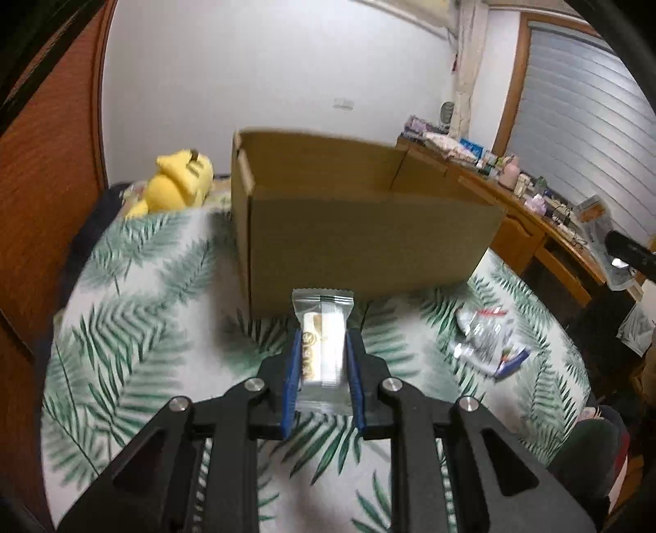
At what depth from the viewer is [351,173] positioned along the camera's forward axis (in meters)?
0.41

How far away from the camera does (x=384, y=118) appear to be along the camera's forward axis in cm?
190.1

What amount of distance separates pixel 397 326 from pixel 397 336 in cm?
1.4

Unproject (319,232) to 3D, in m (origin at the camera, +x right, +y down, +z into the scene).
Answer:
(-0.004, -0.027, 0.172)

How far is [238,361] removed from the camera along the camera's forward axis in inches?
7.22

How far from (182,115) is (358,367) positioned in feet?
6.70

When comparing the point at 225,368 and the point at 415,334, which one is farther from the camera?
the point at 415,334

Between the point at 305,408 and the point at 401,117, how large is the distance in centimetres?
244.9

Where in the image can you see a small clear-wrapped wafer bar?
(322,344)

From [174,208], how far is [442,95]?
98.90 inches

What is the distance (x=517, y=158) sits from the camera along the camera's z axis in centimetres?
122.4

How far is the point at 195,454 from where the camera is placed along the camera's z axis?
0.05m

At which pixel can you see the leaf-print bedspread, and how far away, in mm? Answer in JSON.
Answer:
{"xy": [135, 311], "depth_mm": 190}

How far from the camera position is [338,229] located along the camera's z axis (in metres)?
0.18

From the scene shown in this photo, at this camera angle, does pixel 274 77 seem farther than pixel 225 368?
Yes

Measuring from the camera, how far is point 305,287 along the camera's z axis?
0.21m

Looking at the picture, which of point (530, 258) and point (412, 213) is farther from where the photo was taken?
point (530, 258)

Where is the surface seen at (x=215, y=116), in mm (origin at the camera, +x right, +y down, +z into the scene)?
(-813, -1154, 1476)

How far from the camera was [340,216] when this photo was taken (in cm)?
16.8
